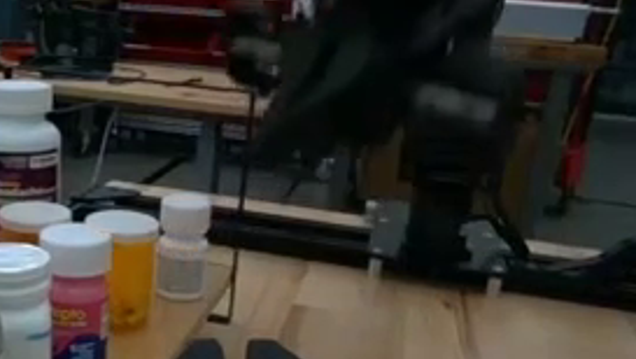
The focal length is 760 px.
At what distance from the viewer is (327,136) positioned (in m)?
0.399

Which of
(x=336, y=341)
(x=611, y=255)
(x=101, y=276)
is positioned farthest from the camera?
(x=611, y=255)

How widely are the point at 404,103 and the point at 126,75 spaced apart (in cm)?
234.5

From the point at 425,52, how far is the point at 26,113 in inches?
10.74

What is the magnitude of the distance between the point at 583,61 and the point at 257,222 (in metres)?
1.950

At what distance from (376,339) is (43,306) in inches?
13.15

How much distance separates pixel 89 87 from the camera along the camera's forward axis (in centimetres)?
222.2

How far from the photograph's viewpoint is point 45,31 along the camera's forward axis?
2.776m

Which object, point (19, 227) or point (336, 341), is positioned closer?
point (19, 227)

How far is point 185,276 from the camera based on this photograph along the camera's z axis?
527mm

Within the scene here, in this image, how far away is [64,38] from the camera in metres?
2.801

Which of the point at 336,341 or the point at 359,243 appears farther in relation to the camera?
the point at 359,243

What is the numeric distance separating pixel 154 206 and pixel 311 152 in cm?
45.6

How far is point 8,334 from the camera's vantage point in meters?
0.306

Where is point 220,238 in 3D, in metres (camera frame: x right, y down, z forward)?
(-0.103, 0.062, 0.776)

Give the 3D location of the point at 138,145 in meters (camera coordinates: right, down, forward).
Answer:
(-1.009, -0.192, 4.163)

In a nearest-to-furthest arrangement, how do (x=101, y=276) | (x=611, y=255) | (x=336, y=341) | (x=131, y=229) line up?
(x=101, y=276) < (x=131, y=229) < (x=336, y=341) < (x=611, y=255)

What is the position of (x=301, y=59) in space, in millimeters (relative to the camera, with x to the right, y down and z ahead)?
(-10, -62, 406)

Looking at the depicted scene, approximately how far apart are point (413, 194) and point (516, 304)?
0.439 feet

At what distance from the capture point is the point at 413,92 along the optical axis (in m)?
0.414

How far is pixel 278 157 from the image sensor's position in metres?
0.390

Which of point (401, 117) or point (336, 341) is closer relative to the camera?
point (401, 117)

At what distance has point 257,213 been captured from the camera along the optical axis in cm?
83.7
